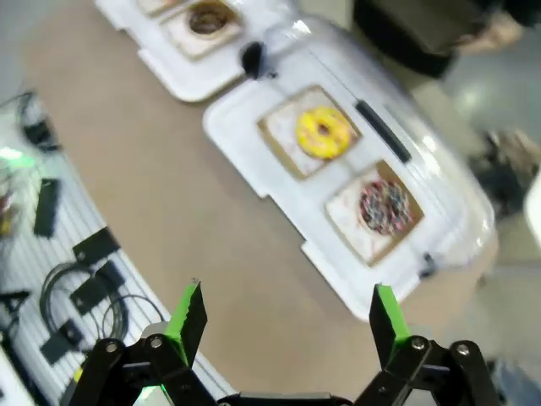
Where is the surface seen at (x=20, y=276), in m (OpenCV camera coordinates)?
(-0.654, 0.172, 0.581)

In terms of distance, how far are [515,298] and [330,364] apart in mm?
1532

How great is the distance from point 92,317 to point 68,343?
10.0cm

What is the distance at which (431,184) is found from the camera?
38.2 centimetres

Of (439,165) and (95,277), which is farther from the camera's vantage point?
(95,277)

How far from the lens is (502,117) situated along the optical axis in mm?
1743

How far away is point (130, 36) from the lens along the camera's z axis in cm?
54.3

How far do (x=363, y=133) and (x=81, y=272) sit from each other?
676mm

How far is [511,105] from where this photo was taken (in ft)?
5.855

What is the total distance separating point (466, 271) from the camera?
0.514 meters

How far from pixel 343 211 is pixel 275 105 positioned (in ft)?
0.739

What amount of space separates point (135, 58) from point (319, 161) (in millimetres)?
431

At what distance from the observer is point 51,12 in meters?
0.543

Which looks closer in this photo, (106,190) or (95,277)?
(106,190)

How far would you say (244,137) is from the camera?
1.712ft

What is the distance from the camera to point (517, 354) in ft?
4.007

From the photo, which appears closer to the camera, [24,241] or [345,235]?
[345,235]

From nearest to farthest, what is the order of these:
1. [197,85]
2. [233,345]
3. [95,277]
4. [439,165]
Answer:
1. [439,165]
2. [233,345]
3. [197,85]
4. [95,277]

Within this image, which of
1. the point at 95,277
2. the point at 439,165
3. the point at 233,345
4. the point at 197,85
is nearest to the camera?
the point at 439,165

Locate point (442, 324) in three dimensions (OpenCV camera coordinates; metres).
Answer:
(0.317, 0.217, 0.493)

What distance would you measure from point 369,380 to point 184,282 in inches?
14.48

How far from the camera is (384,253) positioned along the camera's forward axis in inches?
19.90

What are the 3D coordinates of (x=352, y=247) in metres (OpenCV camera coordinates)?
(0.129, 0.064, 0.502)
